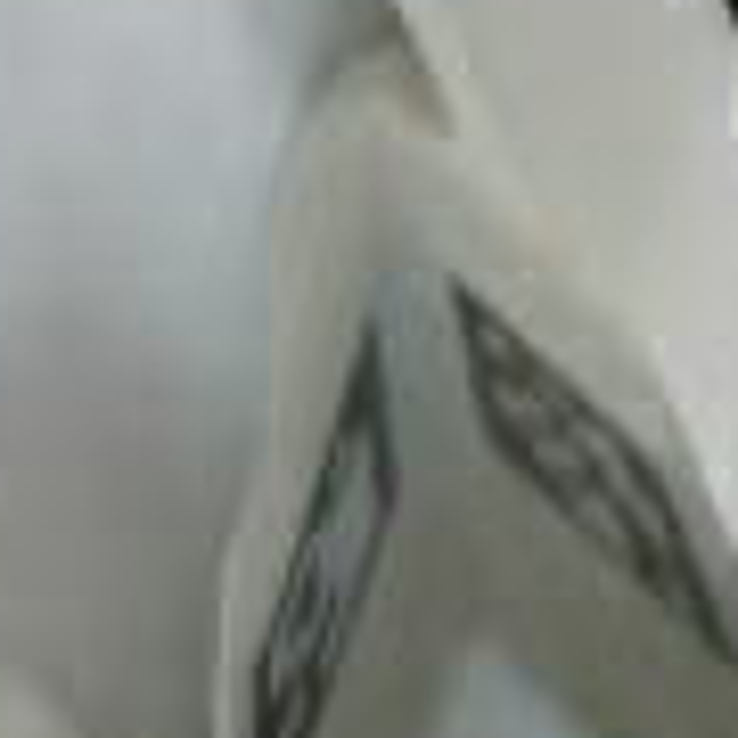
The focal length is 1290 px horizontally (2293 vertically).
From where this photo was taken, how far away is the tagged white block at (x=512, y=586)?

7.0 centimetres

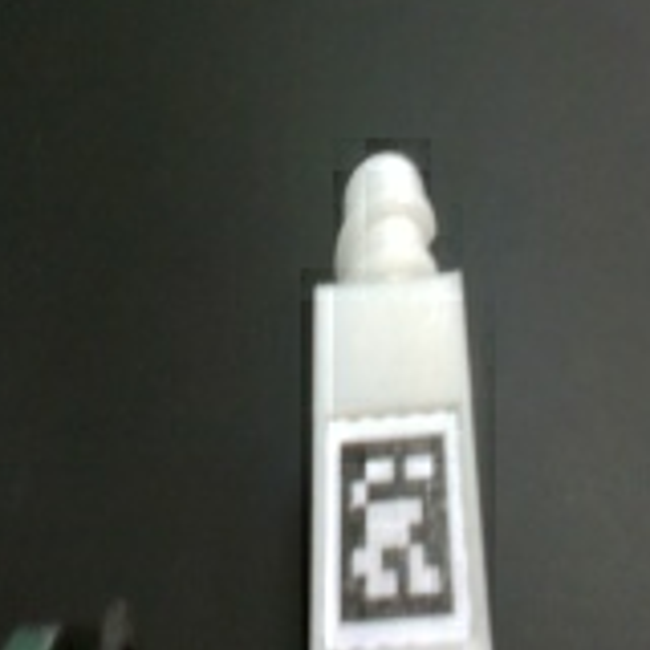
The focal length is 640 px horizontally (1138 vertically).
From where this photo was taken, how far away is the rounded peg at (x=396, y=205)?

14.7 centimetres

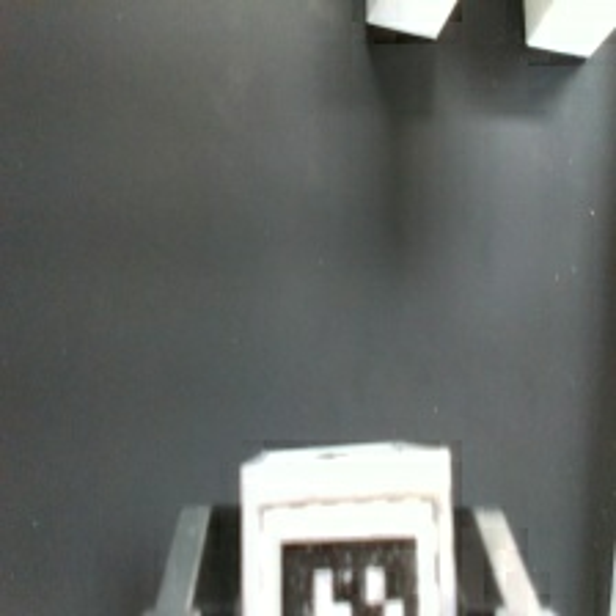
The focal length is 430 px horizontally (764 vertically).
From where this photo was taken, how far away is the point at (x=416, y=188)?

17.1 centimetres

